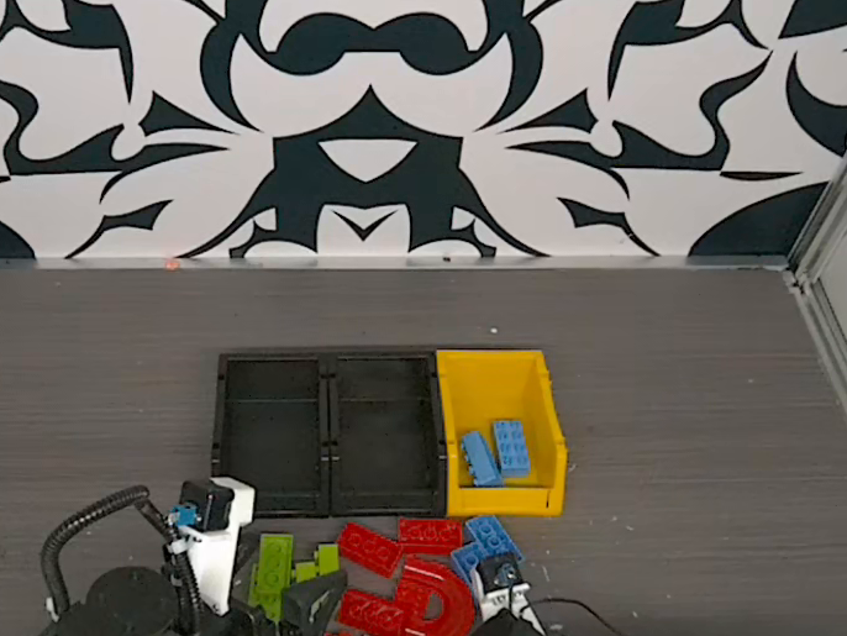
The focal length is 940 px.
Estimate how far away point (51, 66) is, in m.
1.060
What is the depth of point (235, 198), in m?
1.206
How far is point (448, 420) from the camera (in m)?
0.991
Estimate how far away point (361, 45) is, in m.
1.051
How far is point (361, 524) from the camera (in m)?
0.989
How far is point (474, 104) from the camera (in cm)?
110.9
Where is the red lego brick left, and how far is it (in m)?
(359, 545), 0.957 m
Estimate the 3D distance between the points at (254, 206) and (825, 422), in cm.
74.7
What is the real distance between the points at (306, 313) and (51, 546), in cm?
74.4
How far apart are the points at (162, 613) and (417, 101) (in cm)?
72.9
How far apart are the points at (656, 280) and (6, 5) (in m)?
0.884
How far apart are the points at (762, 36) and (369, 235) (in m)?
0.515
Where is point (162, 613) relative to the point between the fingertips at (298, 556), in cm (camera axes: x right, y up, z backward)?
-7.9, 0.2, 18.2
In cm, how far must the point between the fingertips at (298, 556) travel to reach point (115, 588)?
20.6
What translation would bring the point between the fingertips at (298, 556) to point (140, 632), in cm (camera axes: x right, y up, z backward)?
-9.0, -0.6, 19.5
